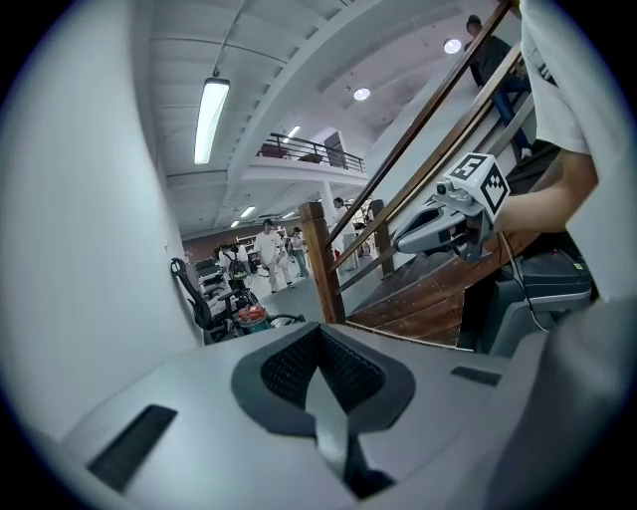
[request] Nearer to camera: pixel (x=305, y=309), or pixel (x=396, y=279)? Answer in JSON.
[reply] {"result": "pixel (x=396, y=279)"}
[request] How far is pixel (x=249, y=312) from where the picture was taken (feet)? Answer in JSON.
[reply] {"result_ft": 4.6}
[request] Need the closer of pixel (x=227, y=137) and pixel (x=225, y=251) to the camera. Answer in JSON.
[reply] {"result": "pixel (x=227, y=137)"}
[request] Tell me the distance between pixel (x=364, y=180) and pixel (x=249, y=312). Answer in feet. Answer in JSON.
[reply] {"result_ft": 19.4}
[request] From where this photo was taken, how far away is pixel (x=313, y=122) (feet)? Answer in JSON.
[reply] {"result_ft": 11.7}
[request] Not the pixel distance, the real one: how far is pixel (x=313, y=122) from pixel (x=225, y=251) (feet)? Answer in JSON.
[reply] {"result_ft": 14.0}
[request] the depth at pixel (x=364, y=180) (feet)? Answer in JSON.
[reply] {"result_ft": 18.0}
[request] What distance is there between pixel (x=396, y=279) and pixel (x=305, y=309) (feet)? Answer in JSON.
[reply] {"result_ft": 4.5}
